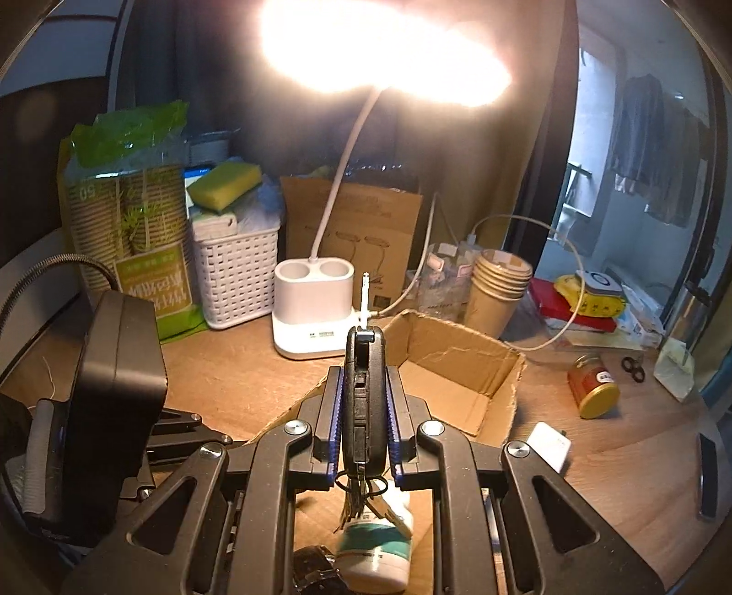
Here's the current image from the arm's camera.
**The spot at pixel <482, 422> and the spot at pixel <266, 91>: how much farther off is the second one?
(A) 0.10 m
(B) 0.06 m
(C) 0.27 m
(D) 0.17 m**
A

